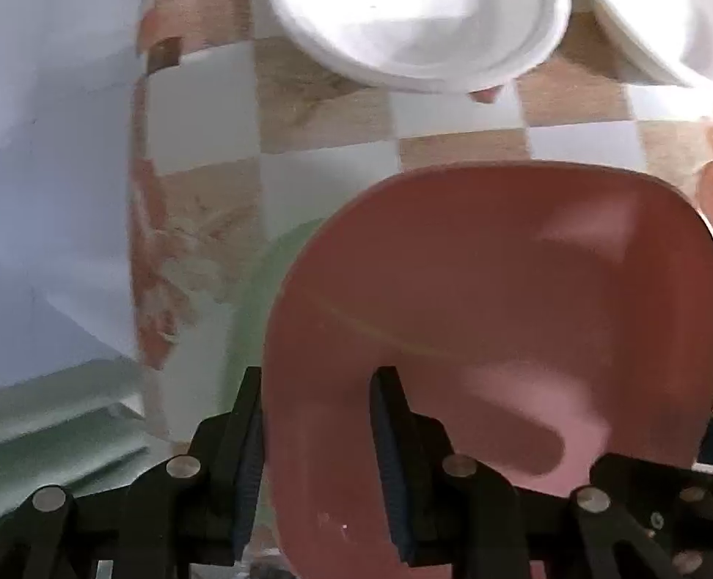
The photo places the spot at pixel (529, 254) at a depth of 14 centimetres.
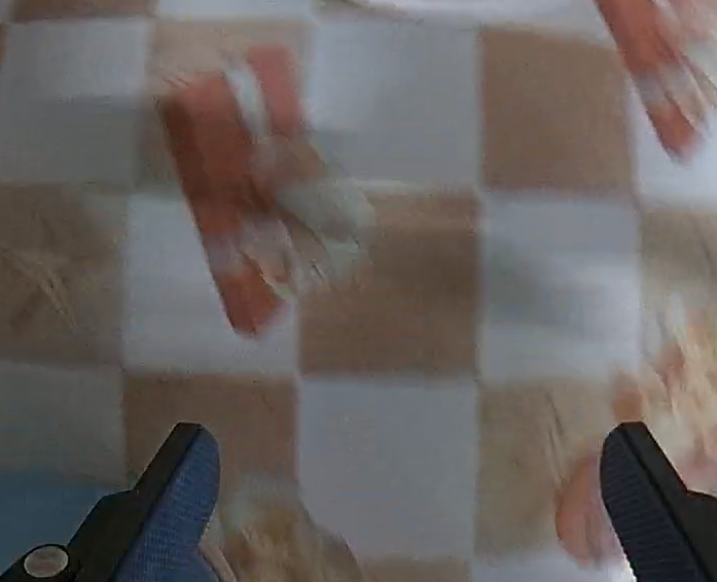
The photo places the spot at pixel (343, 481) at a depth of 22 centimetres.
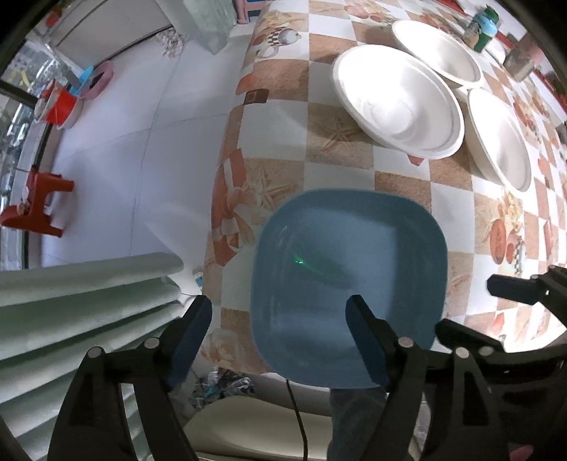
The photo places the spot at pixel (459, 171) at a depth of 14 centimetres.
